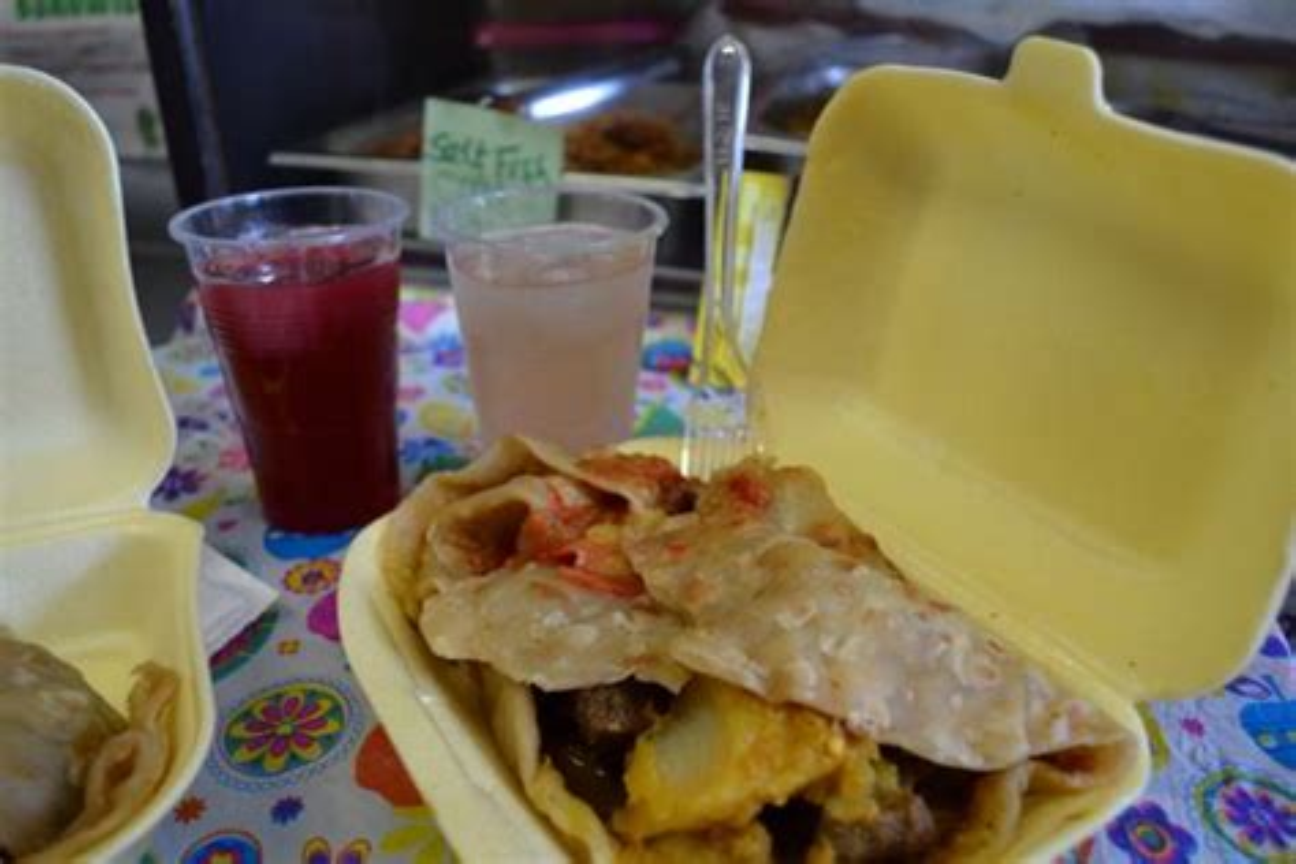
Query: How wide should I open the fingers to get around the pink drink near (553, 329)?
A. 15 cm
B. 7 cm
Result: B
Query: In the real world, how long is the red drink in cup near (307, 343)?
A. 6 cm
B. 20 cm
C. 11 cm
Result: C
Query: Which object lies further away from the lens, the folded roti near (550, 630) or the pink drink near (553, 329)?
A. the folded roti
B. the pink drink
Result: B
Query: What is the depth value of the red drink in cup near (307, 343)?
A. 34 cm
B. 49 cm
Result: B
